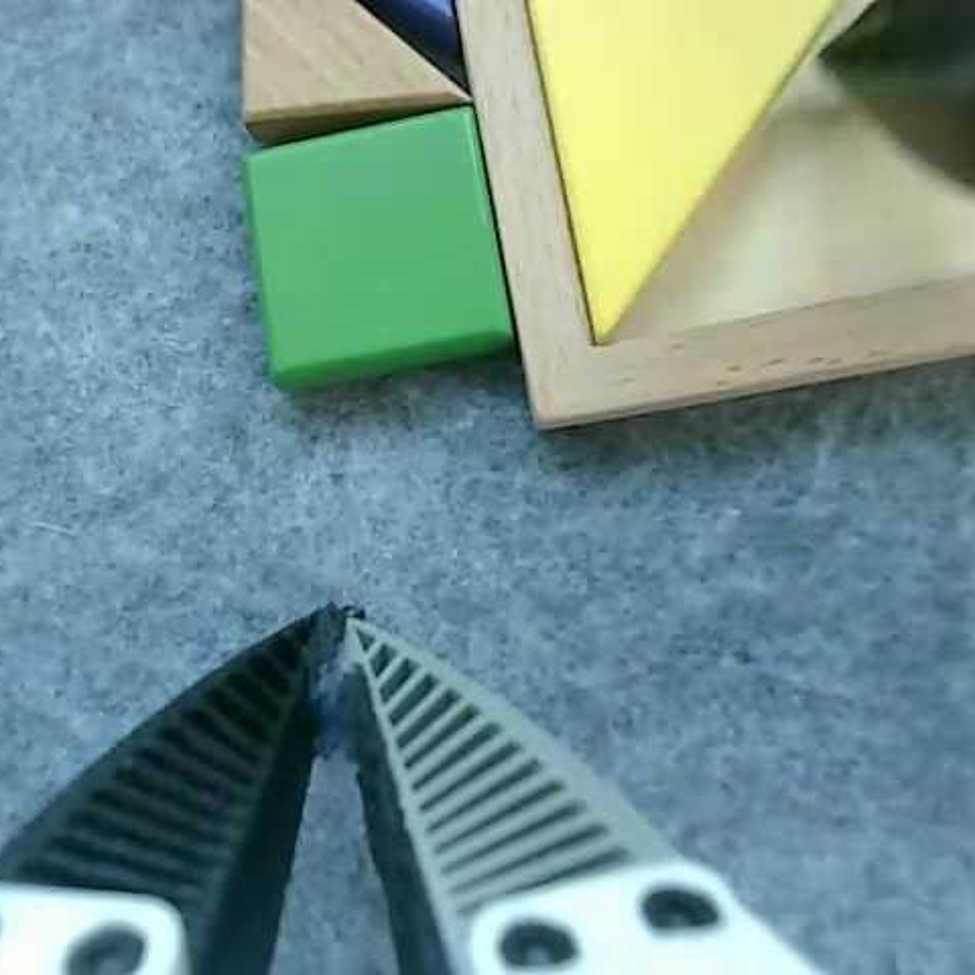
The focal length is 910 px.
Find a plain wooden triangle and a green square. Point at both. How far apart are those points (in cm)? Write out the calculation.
Plain wooden triangle: at (332, 57), depth ≈ 13.2 cm
Green square: at (378, 248), depth ≈ 12.9 cm
Difference across the image ≈ 2.9 cm
Depth difference = 13.2 − 12.9 = 0.3 cm
Straight-line distance = √(difference across the image² + depth difference²) = √(2.9² + 0.3²) = 2.9 cm
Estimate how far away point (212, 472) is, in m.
0.138
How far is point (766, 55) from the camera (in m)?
0.122
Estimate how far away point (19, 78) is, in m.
0.149
